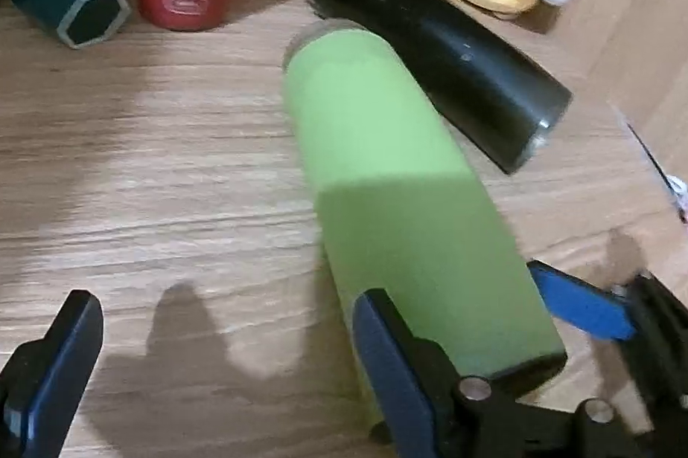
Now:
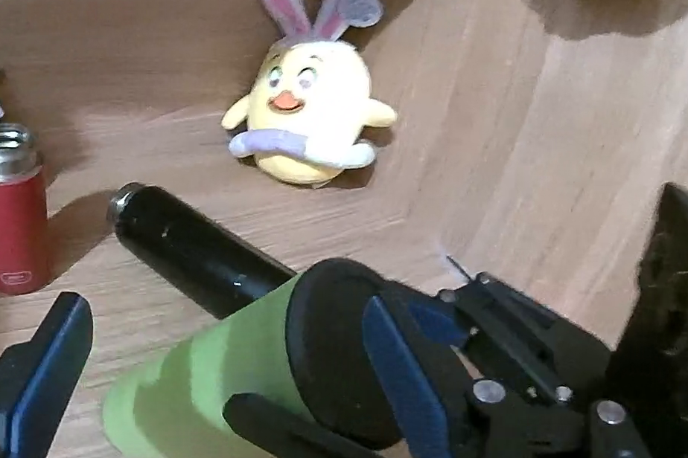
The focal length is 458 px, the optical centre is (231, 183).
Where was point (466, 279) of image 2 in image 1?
[643, 152]
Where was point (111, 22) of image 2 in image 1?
out of view
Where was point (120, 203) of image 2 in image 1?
out of view
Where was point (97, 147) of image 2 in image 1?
out of view
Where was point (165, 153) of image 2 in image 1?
out of view
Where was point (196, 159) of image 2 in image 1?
out of view
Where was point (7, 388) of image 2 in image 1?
on the gripper
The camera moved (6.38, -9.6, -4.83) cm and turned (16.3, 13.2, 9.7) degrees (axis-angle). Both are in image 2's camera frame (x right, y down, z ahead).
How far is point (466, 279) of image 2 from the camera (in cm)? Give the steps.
Same point in image 1: (643, 152)
Lens distortion: too large to triangulate
Estimated depth ≈ 45.2 cm
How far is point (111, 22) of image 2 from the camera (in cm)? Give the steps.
Same point in image 1: out of view, so can't triangulate
Estimated depth ≈ 48.3 cm
